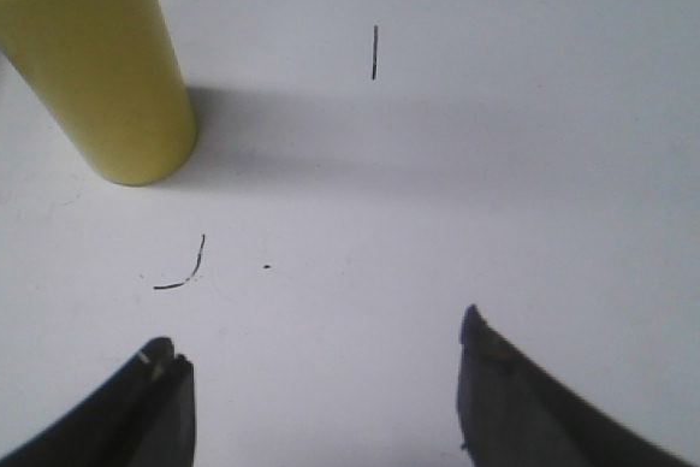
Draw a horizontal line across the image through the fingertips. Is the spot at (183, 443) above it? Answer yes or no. no
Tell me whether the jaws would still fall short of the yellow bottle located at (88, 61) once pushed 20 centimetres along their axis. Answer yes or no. no
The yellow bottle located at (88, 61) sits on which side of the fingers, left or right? left
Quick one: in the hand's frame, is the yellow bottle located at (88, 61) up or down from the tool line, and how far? 4.6 centimetres up
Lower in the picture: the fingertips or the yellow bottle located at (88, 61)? the fingertips
